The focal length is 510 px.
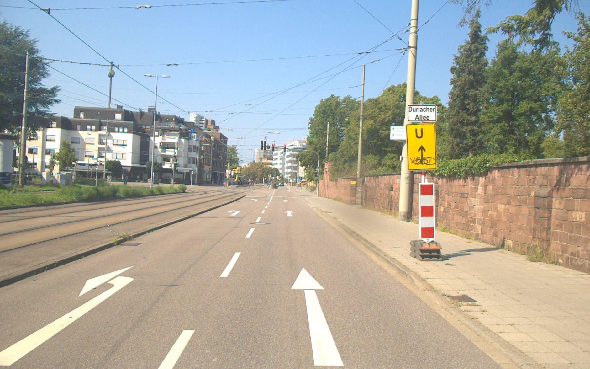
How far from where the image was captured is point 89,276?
8.15 meters

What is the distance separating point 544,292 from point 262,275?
4.21m

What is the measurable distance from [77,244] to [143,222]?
247 inches

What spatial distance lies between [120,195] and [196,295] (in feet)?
100

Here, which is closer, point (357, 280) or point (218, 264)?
point (357, 280)

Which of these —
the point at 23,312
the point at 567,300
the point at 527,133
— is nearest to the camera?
the point at 23,312

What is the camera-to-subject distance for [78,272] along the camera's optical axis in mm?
8290

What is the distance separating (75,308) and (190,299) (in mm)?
1356

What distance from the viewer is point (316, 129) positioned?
74472 mm

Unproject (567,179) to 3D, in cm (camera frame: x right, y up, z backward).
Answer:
(511, 9, -946)

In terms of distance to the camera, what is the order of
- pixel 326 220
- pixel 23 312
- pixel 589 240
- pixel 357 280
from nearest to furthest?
pixel 23 312 < pixel 357 280 < pixel 589 240 < pixel 326 220

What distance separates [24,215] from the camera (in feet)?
62.2

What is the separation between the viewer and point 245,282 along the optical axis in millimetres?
7754

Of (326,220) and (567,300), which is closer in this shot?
(567,300)

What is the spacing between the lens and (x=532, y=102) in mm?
48478

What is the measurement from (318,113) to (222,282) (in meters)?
66.8

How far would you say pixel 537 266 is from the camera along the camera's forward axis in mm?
9035

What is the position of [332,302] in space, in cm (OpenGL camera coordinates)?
(48, -144, -650)

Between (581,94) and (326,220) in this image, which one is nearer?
(581,94)

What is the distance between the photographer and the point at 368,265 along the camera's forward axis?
9.60 m

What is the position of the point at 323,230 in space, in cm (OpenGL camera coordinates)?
(95, -146, -1679)

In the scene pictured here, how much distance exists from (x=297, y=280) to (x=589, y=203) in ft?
17.3

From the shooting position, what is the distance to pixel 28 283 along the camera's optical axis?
7.46 metres
